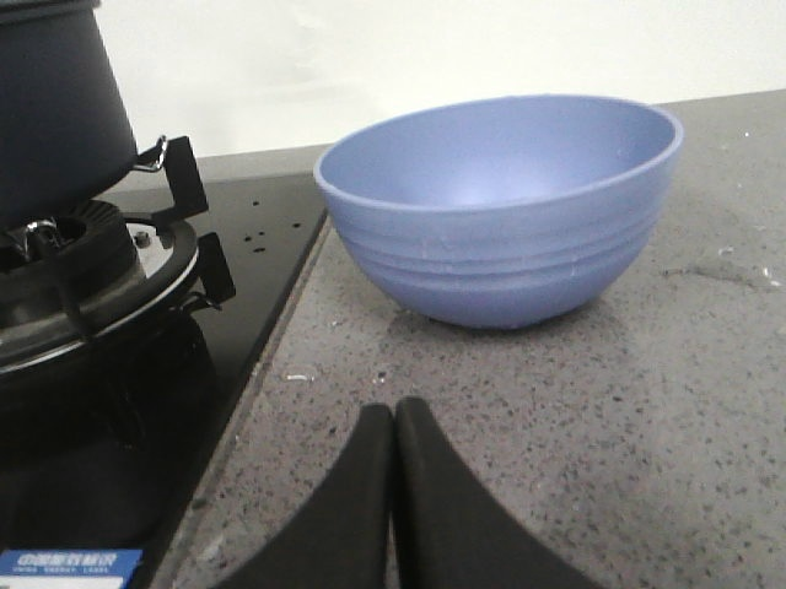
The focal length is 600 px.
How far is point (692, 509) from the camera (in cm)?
17.0
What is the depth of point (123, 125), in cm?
30.8
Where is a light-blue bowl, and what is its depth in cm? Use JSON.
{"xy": [493, 214], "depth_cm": 18.9}
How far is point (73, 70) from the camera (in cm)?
26.9
